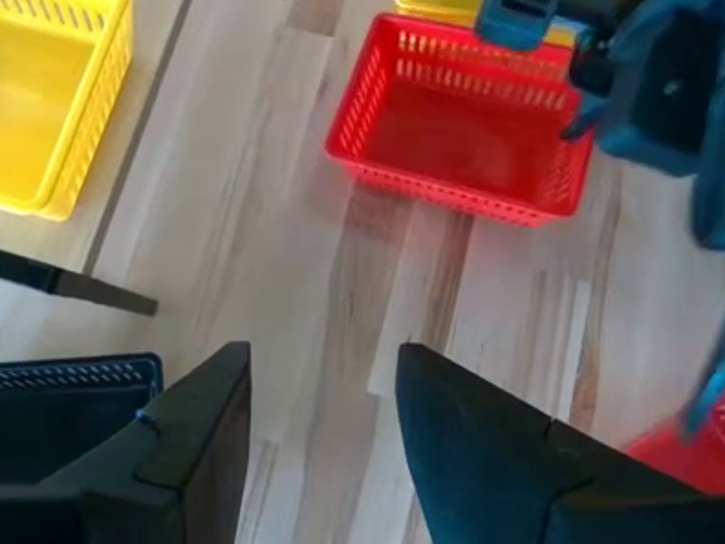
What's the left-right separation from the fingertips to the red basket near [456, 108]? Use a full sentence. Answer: The left-right offset of the red basket near [456, 108] with respect to the end effector is 12.0 centimetres right.
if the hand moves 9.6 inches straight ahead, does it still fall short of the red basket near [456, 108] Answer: yes
